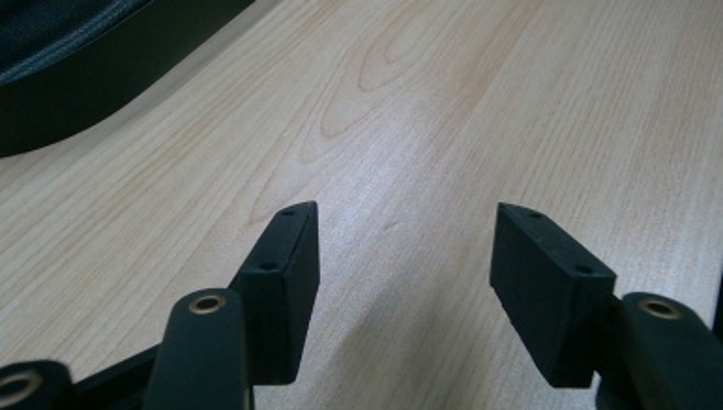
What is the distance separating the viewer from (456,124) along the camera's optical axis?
16.1 cm

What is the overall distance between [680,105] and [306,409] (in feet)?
0.574

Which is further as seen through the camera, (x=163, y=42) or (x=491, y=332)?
(x=163, y=42)

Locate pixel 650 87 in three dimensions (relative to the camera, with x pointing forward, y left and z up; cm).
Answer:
(16.3, -11.8, 4.8)

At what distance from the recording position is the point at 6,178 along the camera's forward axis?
168 mm

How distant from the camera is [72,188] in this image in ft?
0.531

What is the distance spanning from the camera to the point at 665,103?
0.516 feet

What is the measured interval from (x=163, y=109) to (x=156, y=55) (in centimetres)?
2.7

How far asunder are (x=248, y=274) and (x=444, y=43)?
159 mm

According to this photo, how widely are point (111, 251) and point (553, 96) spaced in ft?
0.588

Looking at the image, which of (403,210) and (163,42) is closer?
(403,210)

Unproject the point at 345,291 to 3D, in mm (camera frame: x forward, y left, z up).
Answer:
(127, 5, -27)

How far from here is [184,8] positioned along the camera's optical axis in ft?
0.619

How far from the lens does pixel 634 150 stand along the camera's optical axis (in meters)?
0.146

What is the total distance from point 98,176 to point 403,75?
13.4 cm

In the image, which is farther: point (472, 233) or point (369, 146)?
point (369, 146)

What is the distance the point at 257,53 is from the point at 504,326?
0.542 feet

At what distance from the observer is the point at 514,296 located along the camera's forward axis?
8.8 cm

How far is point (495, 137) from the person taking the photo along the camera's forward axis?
0.156 meters

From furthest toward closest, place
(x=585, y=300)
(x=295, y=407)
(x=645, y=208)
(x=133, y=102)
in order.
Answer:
(x=133, y=102), (x=645, y=208), (x=295, y=407), (x=585, y=300)

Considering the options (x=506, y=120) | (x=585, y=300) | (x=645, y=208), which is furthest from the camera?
(x=506, y=120)

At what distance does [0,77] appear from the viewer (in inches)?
6.67

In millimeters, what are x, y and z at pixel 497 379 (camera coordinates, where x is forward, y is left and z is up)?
(109, -37, -47)
